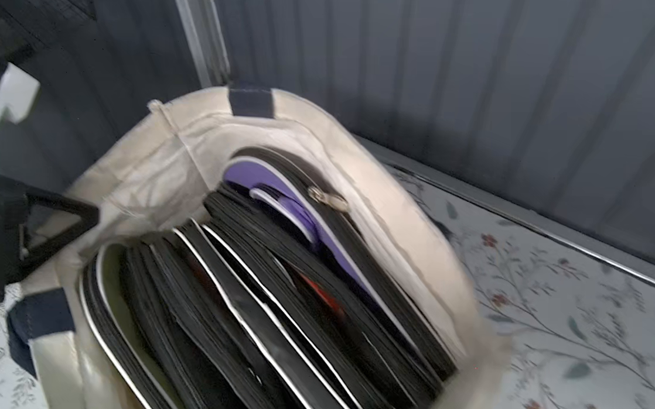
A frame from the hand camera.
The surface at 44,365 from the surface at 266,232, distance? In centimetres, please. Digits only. 18.0
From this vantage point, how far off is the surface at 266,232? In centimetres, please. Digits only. 32.6
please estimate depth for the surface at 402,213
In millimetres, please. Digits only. 281
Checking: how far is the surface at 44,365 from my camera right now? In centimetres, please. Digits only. 23.5
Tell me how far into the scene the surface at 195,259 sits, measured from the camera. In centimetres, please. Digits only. 33.2
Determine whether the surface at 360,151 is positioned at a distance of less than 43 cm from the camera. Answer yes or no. Yes.
